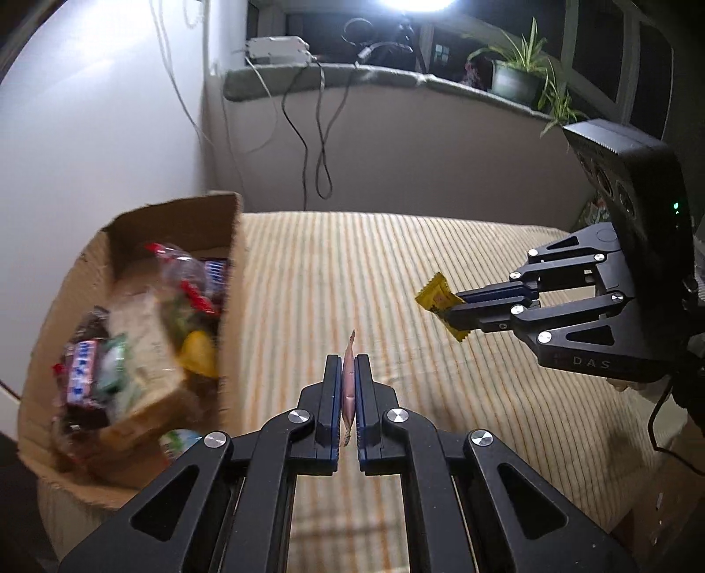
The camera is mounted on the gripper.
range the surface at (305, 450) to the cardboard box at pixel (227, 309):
9.5 cm
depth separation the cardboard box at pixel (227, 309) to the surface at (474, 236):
18.5 cm
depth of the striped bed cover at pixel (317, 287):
24.1 cm
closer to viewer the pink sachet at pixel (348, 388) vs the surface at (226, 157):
the pink sachet at pixel (348, 388)
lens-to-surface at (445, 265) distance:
27.6 cm
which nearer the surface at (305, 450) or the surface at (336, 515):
the surface at (305, 450)
